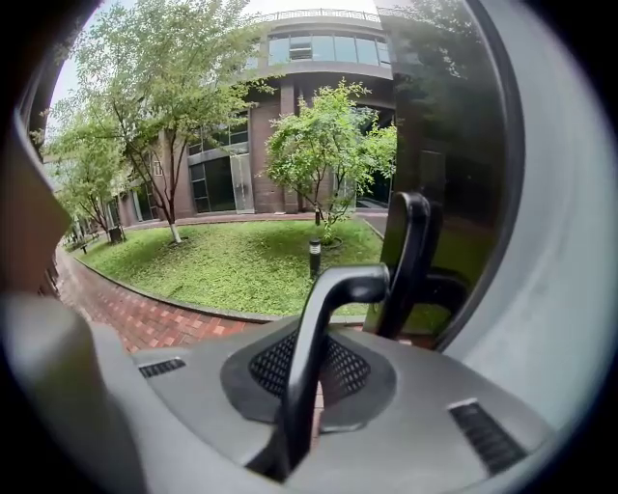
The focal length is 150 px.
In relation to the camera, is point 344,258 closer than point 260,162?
Yes

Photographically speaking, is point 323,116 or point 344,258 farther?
point 344,258

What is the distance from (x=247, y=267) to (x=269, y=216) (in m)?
3.354

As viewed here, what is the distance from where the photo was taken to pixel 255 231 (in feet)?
12.095

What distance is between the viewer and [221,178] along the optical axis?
547.4 centimetres

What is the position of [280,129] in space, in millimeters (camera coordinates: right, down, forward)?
(-465, -1818, 1927)

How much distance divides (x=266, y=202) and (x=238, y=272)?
443.4 centimetres

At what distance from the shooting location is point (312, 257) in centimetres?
167.7

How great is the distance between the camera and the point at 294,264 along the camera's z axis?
2.165 m

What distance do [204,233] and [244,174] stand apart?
3.138 metres

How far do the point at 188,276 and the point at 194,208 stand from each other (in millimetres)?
6081

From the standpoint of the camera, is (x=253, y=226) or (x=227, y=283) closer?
(x=227, y=283)

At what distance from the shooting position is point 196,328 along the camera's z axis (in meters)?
1.112

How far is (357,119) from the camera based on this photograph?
1.315 meters

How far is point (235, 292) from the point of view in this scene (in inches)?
62.94

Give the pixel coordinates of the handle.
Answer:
[346, 286]

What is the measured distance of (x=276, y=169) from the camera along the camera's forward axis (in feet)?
6.889

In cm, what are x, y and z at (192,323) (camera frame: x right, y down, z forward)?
(-122.4, 83.5, 115.4)
